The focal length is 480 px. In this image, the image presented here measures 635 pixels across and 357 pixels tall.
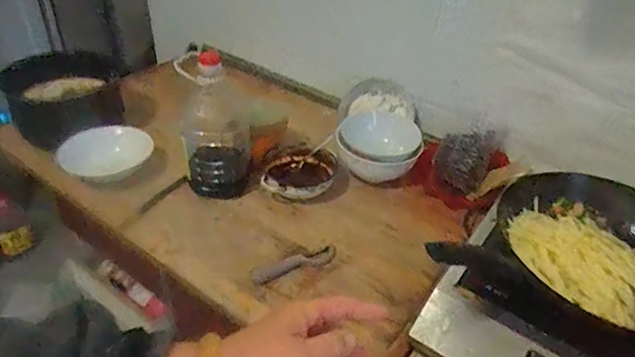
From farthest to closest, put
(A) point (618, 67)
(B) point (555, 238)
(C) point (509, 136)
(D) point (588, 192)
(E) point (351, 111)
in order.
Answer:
(E) point (351, 111)
(C) point (509, 136)
(A) point (618, 67)
(D) point (588, 192)
(B) point (555, 238)

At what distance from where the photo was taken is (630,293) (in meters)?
0.669

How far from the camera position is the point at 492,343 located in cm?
66.0

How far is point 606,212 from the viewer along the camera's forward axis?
2.635 feet

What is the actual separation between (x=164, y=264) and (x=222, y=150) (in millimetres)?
239

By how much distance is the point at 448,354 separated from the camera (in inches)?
25.88

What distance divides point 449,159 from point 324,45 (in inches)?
15.67

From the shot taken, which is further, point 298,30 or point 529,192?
point 298,30

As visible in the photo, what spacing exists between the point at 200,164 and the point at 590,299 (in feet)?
2.273

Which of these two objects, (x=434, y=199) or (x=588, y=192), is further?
(x=434, y=199)

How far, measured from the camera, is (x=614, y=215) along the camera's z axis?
0.800m

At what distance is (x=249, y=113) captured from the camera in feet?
3.087

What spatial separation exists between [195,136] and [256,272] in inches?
10.98

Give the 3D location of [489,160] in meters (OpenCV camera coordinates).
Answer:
(0.362, -0.037, 1.013)

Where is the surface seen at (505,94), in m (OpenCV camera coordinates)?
(0.398, -0.178, 1.022)

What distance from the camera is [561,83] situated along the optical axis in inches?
38.18

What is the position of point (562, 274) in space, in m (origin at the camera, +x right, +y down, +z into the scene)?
(0.349, 0.137, 0.688)

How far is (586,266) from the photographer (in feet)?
2.254

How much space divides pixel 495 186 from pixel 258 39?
609 mm

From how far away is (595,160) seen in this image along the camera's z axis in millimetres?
964

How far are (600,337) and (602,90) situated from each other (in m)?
0.513

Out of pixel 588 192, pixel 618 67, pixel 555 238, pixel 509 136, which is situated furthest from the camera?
pixel 509 136

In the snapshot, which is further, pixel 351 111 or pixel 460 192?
pixel 351 111
